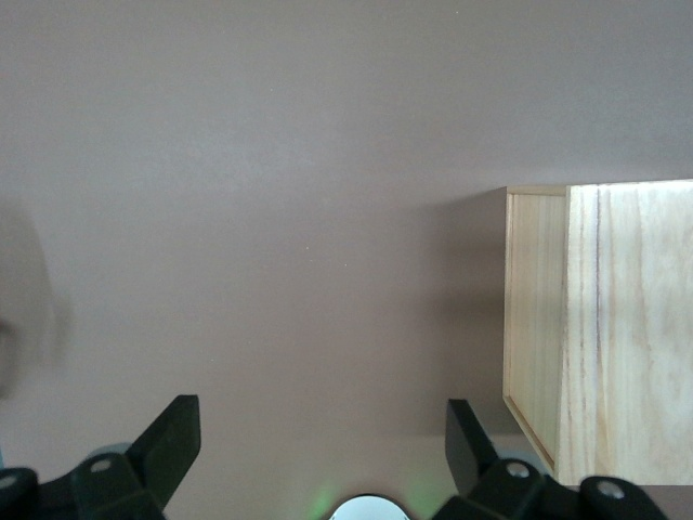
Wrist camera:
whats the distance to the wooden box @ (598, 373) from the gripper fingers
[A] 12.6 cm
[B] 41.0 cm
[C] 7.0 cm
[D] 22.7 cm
[B] 41.0 cm
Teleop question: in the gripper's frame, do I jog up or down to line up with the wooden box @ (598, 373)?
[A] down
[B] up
[A] down
